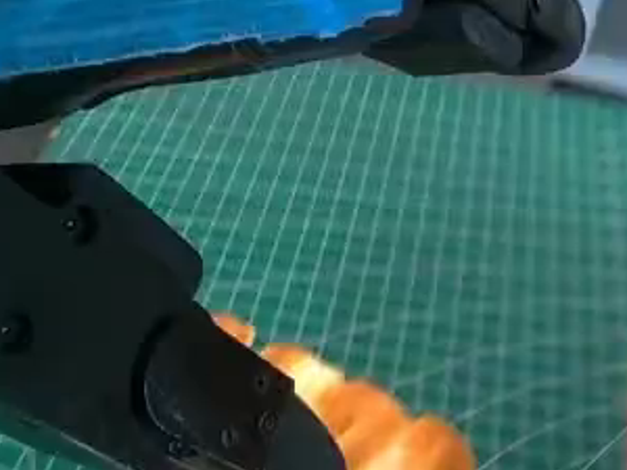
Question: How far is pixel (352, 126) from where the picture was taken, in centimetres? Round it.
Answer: about 40 cm

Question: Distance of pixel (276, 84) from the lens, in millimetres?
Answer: about 418 mm

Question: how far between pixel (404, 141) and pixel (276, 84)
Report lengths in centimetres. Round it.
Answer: about 7 cm

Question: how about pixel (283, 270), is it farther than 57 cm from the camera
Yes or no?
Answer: no

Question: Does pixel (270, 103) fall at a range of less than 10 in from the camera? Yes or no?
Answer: no

